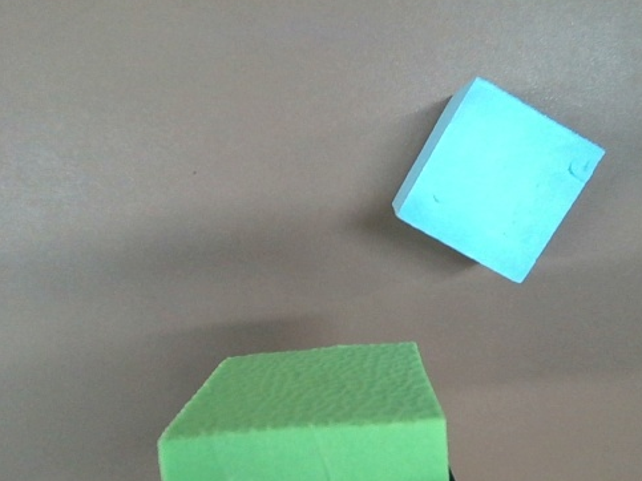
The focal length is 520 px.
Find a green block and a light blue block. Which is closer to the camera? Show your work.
Green block: at (303, 461), depth ≈ 10.7 cm
Light blue block: at (499, 173), depth ≈ 20.0 cm
Comparison: 10.7 < 20.0
Closer to the camera: green block
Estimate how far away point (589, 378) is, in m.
0.28
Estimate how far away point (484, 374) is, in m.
0.28
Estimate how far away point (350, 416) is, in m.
0.11
